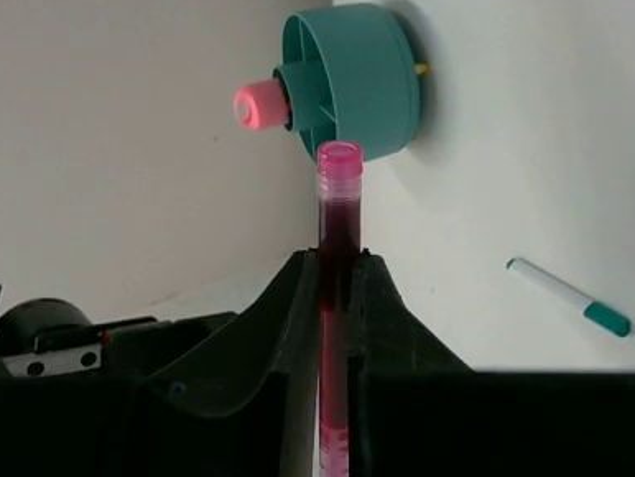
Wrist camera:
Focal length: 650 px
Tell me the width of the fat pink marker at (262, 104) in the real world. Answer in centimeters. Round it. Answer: 5
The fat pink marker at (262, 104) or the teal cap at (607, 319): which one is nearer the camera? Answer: teal cap
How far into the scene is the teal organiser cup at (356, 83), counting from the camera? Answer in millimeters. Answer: 535
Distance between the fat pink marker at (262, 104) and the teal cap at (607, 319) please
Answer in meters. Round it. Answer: 0.33
